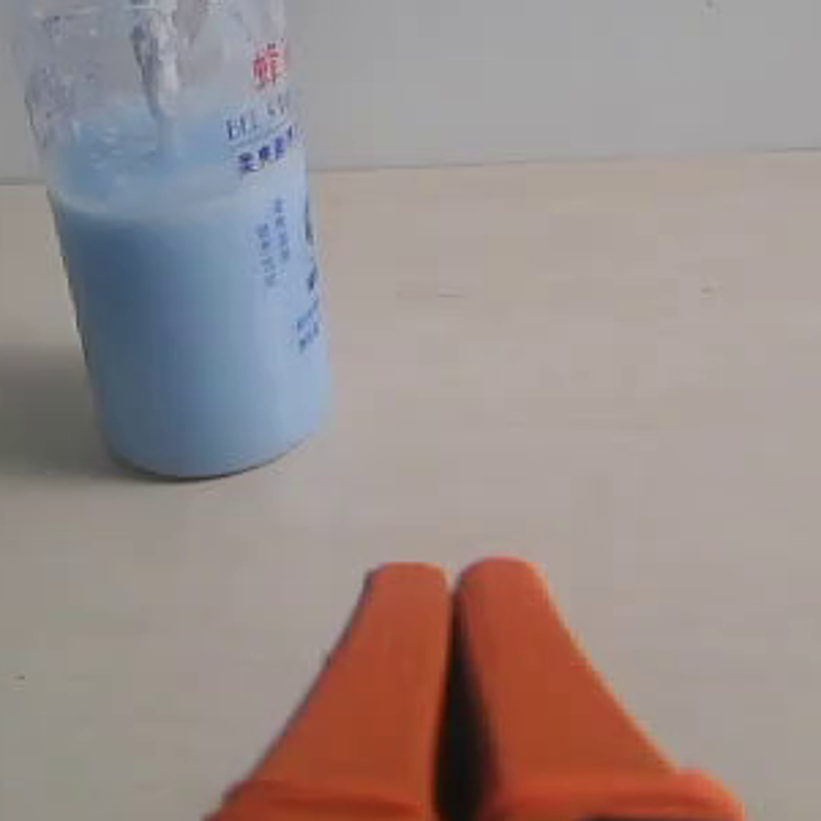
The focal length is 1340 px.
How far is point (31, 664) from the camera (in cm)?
40.6
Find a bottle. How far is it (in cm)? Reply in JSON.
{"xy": [151, 31], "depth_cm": 40.8}
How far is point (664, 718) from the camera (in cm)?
36.9
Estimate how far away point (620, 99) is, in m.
0.687
